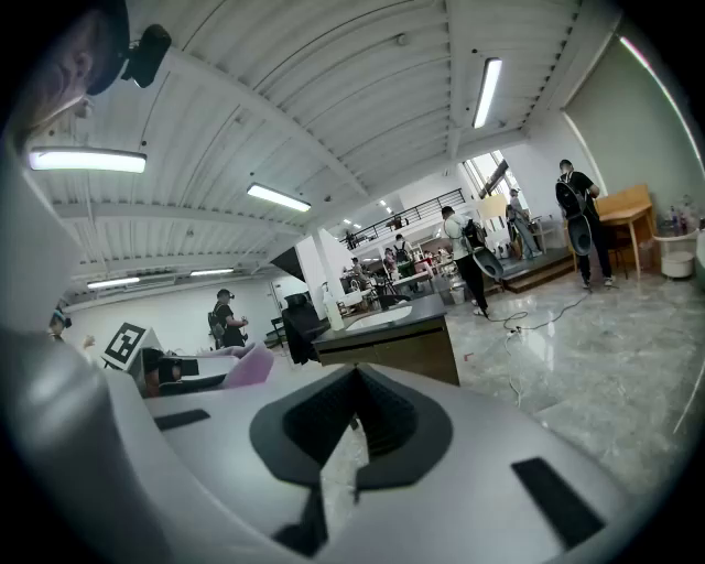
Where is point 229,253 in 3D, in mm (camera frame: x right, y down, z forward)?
(-3478, -784, 3886)

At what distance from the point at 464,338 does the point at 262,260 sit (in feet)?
17.765

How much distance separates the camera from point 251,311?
4786mm

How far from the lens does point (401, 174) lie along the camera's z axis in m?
3.099

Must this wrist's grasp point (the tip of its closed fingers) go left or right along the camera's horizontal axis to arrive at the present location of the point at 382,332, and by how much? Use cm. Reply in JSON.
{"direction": "right", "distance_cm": 14.3}

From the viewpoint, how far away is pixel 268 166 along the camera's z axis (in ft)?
6.193

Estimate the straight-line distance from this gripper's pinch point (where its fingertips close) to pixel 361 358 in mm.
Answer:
887

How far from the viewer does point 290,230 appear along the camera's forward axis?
3773 mm

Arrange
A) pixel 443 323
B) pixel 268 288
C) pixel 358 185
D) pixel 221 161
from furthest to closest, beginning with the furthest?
1. pixel 268 288
2. pixel 358 185
3. pixel 221 161
4. pixel 443 323

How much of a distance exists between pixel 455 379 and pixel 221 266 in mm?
5336

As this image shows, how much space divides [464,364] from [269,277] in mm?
6135

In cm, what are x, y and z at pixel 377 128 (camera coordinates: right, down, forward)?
(29.2, -215.6, 181.9)

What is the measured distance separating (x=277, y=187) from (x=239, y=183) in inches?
24.89

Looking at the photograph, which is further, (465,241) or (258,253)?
(258,253)

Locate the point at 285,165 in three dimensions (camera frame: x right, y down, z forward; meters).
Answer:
(-1.022, -1.693, 2.014)

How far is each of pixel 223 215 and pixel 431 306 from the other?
337.3 cm

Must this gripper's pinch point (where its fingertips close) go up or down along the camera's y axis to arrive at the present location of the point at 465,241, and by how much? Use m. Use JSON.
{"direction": "up", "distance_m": 0.584}

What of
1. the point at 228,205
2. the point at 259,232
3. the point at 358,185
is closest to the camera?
the point at 228,205

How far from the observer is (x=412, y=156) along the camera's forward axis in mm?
2676

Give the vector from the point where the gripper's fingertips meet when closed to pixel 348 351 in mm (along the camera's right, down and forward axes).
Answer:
(-38, 355, 824)

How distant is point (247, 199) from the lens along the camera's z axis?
2.358 metres

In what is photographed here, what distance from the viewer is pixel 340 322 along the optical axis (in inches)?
43.63

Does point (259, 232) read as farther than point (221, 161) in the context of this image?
Yes

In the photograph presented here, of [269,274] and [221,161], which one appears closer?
[221,161]

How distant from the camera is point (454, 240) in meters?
2.038

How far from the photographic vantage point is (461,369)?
1.268 metres

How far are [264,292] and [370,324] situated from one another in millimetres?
5389
